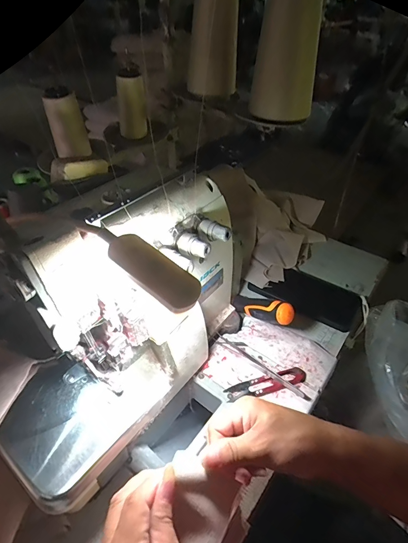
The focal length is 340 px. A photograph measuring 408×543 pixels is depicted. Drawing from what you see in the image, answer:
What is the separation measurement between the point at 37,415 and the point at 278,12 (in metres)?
0.552

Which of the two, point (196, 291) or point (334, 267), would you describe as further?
point (334, 267)

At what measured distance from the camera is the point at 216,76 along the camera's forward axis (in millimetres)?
558

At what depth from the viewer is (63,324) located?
0.266 metres

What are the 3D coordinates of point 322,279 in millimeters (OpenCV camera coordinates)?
(207, 13, 586)

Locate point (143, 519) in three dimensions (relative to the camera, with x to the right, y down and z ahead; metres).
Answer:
(-0.041, 0.169, 0.232)

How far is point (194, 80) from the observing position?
57.5 centimetres

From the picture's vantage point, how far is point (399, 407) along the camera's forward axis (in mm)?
393

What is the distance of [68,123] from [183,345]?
1.277 feet

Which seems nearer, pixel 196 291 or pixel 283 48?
pixel 196 291

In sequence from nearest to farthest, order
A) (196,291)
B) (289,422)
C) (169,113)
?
1. (196,291)
2. (289,422)
3. (169,113)

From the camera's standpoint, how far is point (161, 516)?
243 millimetres

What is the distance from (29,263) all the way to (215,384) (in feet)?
0.914

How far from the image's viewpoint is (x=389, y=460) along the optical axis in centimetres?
27.1

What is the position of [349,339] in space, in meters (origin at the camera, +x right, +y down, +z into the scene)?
(0.211, 0.098, 0.490)

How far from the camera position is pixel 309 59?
465mm

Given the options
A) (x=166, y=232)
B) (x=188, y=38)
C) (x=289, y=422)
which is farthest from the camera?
(x=188, y=38)

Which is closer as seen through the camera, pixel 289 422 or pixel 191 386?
pixel 289 422

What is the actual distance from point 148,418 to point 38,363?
0.433ft

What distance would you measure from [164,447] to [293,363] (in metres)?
0.202

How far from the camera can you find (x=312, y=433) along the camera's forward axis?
0.275m

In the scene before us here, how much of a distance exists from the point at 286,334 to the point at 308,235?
0.250 meters

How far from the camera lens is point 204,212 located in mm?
375
